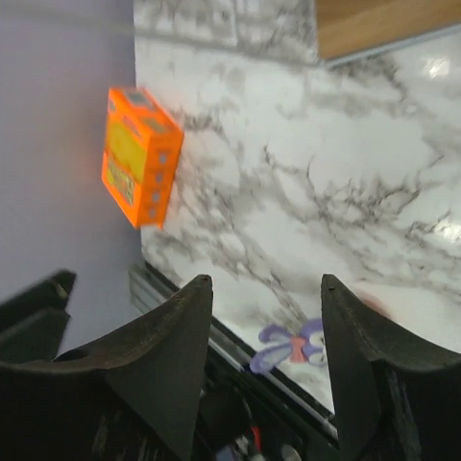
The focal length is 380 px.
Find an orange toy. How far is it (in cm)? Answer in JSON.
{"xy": [142, 136], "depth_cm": 40.6}
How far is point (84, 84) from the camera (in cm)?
46.1
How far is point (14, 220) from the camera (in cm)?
46.1
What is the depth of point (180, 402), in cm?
9.9
